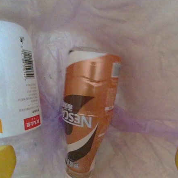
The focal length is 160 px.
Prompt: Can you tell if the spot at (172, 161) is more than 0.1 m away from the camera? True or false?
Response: true

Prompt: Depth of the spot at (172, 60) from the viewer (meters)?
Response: 0.239 m from the camera.

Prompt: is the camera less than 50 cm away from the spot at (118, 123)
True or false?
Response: true

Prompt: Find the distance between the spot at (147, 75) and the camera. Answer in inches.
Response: I'd estimate 9.2 in.

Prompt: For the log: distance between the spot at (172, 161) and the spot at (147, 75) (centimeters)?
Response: Estimated: 14.2 cm.

